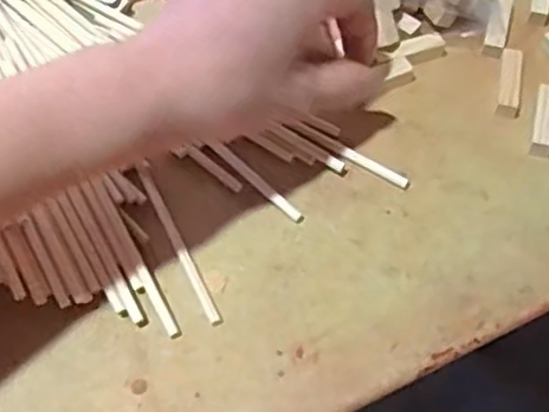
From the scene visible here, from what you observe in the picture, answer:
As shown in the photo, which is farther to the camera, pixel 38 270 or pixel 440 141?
pixel 440 141

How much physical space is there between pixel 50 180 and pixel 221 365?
11.3 cm

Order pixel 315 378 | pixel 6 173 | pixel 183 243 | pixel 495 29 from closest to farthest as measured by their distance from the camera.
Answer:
pixel 6 173 → pixel 315 378 → pixel 183 243 → pixel 495 29

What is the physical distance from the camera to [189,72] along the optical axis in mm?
280

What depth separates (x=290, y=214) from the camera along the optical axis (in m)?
0.354

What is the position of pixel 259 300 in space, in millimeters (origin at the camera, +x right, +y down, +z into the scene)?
(-7, 43, 331)

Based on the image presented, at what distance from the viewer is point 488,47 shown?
40.4 centimetres

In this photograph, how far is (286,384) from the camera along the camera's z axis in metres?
0.310

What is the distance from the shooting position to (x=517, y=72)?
392 mm

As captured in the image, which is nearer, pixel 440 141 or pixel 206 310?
pixel 206 310

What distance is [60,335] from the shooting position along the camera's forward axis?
1.059 ft

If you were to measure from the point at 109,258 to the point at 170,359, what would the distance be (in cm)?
5.5

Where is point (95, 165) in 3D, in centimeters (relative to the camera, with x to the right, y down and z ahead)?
(-6.5, -1.5, 26.3)

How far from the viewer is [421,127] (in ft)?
1.255

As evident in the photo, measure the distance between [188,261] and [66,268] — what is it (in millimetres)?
56

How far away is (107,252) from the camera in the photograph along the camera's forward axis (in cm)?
33.2

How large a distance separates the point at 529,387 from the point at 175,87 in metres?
0.916

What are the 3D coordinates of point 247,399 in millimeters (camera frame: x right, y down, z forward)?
(-11, 81, 306)

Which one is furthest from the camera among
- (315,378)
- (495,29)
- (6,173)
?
(495,29)

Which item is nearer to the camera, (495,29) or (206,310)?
(206,310)

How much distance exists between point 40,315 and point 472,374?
0.860 metres

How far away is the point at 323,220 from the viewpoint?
0.353 m

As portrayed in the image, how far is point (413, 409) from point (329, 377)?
80.8 centimetres
